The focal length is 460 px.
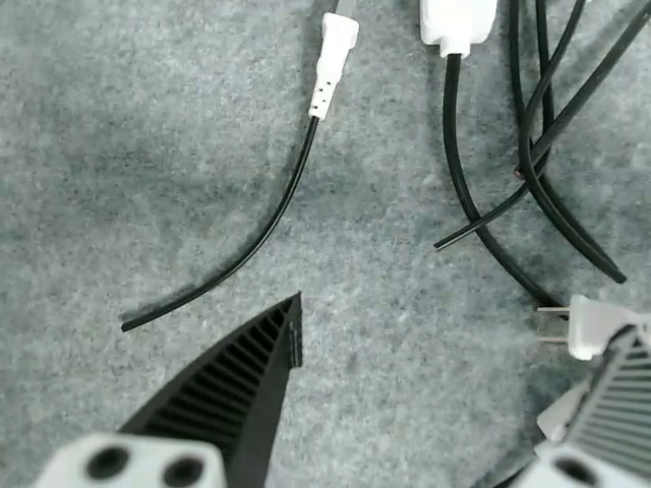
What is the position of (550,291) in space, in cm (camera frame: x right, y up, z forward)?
(9.4, -2.0, 19.1)

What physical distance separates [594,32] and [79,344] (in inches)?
10.13

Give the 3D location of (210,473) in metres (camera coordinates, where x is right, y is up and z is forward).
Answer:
(-0.017, -0.035, 0.070)

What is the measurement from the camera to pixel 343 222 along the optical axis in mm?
195

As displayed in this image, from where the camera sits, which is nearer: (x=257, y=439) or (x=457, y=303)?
(x=257, y=439)

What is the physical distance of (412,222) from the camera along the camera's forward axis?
0.637 feet

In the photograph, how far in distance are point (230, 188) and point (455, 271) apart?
0.335ft

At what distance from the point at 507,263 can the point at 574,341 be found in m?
0.037

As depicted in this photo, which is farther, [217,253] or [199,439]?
[217,253]

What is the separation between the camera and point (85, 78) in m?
0.203

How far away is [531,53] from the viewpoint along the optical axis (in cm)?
19.4

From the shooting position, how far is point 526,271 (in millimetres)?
192

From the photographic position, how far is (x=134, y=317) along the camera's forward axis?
200mm

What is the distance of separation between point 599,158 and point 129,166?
0.199m

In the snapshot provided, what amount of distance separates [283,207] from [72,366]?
11.6 centimetres

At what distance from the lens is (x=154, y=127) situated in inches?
7.90

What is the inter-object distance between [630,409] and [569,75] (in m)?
0.155

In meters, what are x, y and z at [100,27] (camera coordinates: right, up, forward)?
(-0.099, 0.095, 0.203)

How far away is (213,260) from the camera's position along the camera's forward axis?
0.650 feet

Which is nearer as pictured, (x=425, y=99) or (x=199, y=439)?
(x=199, y=439)

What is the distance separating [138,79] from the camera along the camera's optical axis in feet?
0.660
